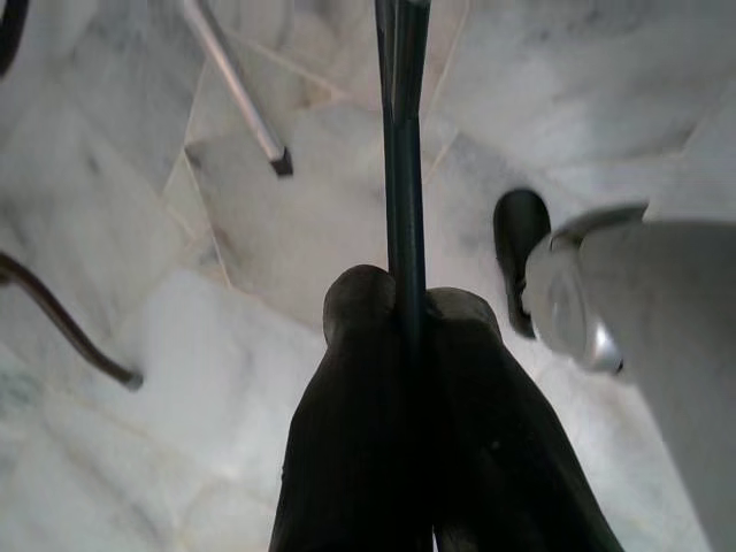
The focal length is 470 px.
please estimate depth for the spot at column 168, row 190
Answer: 67.2 cm
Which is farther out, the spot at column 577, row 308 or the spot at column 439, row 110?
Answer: the spot at column 439, row 110
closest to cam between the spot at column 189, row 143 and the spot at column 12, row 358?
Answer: the spot at column 189, row 143
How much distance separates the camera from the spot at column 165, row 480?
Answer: 75.2 cm
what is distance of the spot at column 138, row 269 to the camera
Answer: 70.0 cm
